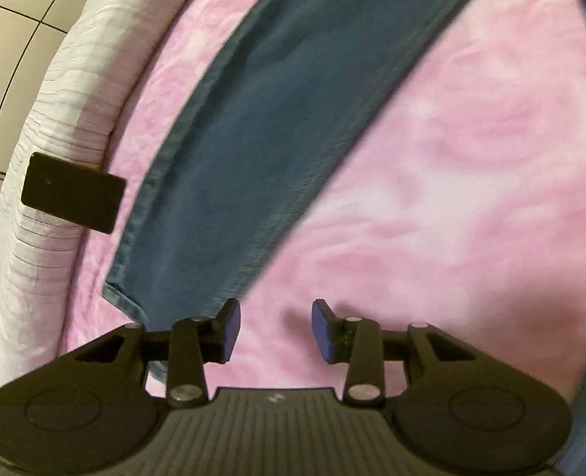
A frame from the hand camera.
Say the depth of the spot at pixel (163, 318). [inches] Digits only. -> 9.6
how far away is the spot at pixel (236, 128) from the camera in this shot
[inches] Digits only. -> 8.8
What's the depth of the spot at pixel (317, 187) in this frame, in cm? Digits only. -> 18.5
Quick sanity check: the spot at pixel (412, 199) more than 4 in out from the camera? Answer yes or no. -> Yes
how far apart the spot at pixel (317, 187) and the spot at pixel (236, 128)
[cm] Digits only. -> 8.9
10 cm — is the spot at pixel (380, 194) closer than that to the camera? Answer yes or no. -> No
